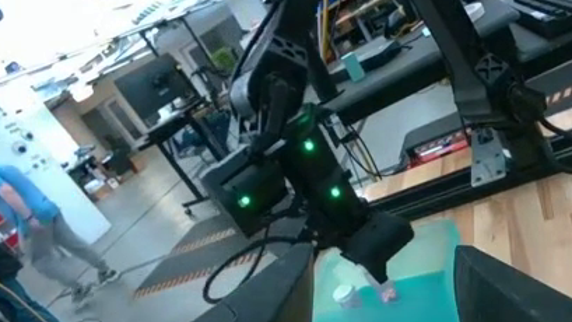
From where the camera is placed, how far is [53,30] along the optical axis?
5201mm

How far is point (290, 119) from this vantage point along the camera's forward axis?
44.7 centimetres

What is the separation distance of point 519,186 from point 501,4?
0.477m

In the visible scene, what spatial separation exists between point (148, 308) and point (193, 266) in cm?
41.5

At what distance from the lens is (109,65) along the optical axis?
537.7 centimetres

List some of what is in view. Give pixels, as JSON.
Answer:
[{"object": "person", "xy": [11, 216]}]

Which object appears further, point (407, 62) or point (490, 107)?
point (407, 62)

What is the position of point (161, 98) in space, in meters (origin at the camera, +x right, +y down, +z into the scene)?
(-1.136, -0.572, 4.416)

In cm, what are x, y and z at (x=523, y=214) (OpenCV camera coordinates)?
(29.5, 6.6, 52.8)

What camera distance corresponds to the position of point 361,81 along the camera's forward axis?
1006mm

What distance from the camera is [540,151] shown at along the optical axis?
568mm

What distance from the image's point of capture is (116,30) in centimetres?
522.7

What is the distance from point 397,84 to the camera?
3.033ft

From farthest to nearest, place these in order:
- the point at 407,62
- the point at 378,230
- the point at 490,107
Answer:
the point at 407,62 → the point at 490,107 → the point at 378,230

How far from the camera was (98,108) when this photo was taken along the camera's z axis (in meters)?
5.600

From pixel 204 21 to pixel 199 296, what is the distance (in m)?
3.327

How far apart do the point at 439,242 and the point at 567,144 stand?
23.8 cm
